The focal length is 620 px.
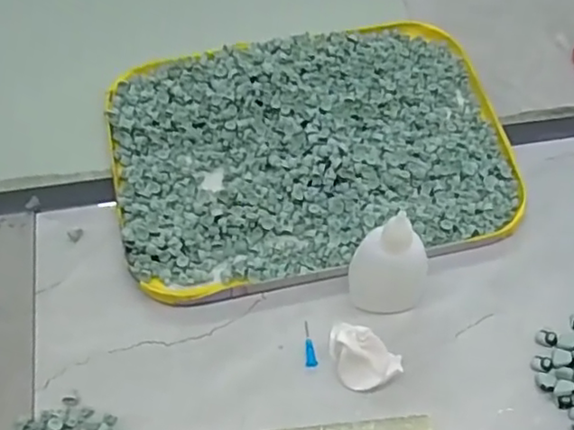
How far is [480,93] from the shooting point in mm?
474

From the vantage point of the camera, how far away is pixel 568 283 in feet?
1.309

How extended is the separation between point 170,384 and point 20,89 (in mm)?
317

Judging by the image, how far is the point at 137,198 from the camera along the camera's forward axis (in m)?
0.426

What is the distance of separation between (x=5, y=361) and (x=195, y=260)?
128 mm

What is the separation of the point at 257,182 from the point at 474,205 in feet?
0.484

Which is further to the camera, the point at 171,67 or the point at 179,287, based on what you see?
the point at 171,67

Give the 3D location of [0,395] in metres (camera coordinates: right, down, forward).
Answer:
(-0.168, 0.106, 0.365)

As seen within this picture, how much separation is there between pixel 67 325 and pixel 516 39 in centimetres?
41.3

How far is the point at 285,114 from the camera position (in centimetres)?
45.9

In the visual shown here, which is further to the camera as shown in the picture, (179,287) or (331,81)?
(331,81)

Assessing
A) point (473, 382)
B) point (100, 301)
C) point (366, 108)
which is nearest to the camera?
point (473, 382)

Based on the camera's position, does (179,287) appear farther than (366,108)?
No

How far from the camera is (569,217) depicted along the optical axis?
1.406 ft

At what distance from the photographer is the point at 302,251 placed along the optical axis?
40.7cm

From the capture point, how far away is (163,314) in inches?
15.52

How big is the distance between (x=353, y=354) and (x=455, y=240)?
108mm

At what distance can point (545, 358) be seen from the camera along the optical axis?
36.7 centimetres

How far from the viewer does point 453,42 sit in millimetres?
506

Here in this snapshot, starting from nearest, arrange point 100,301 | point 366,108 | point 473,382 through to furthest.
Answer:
point 473,382 → point 100,301 → point 366,108

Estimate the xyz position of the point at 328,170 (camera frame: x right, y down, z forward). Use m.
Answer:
(0.029, -0.029, 0.430)

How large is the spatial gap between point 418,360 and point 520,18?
326mm

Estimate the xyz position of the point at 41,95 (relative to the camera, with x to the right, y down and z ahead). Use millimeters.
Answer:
(-210, -101, 563)
